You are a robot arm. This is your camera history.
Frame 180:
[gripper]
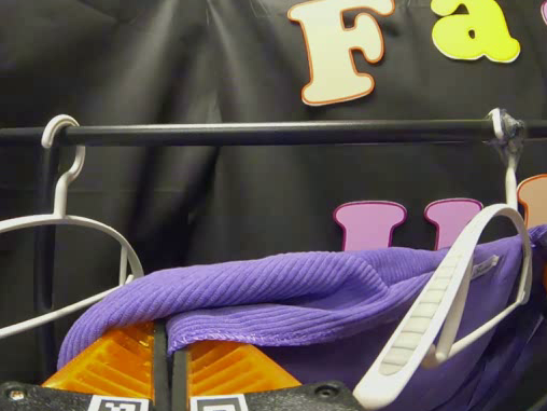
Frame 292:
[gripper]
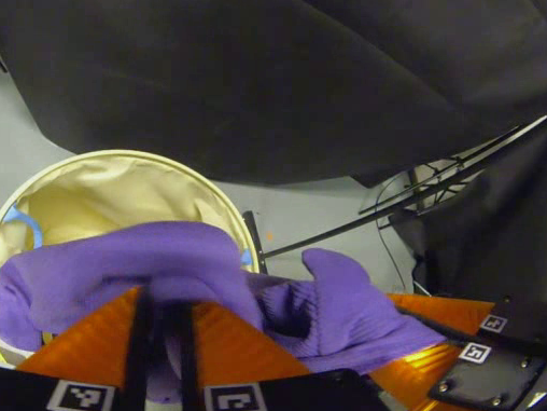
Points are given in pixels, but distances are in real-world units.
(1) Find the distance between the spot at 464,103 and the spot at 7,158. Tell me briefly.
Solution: I'd say 115.3cm.
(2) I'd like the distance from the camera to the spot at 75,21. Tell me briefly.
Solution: Around 38.9cm.
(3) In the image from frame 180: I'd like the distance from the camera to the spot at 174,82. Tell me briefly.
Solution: Close to 70.5cm.
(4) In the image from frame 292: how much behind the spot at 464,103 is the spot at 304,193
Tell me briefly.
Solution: Roughly 48.1cm farther from the camera.
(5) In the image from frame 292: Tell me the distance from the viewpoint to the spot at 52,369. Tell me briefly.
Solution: The depth is 7.6cm.
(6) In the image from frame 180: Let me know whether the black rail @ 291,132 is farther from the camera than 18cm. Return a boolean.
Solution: true
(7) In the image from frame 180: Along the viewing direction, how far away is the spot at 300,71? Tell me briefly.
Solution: It's about 77.8cm away.
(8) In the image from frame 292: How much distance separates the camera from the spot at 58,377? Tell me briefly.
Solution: The depth is 7.1cm.
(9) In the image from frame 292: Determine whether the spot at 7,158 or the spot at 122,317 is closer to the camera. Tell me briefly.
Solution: The spot at 122,317 is closer to the camera.
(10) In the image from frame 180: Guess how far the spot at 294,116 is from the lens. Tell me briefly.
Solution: Its depth is about 77.4cm.
